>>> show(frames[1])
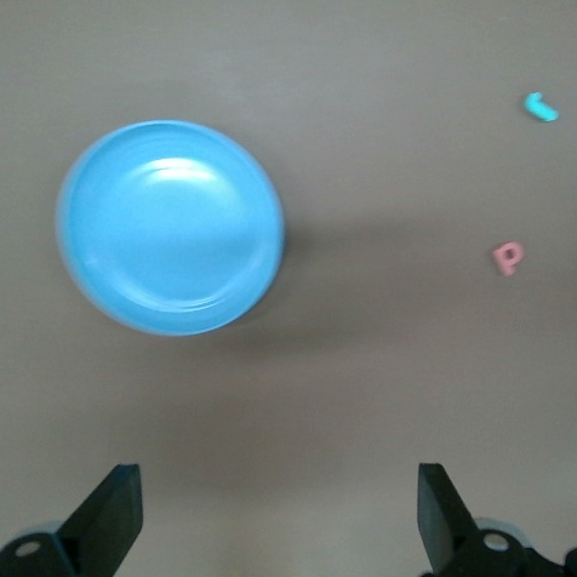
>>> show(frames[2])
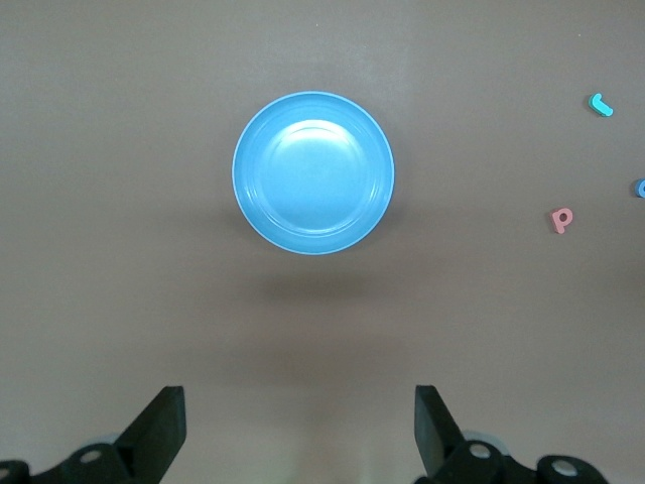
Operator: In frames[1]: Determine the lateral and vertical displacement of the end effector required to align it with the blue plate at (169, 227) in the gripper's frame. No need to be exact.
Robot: 5 in left and 4 in up in the end effector's frame.
